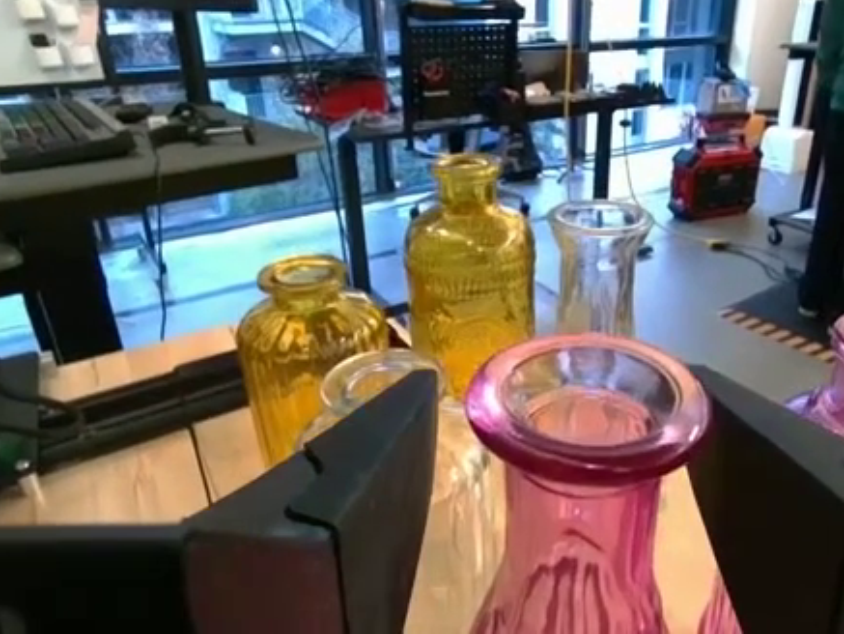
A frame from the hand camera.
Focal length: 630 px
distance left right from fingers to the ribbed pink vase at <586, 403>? 0.002 m right.
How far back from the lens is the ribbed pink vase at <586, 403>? 0.093 m.
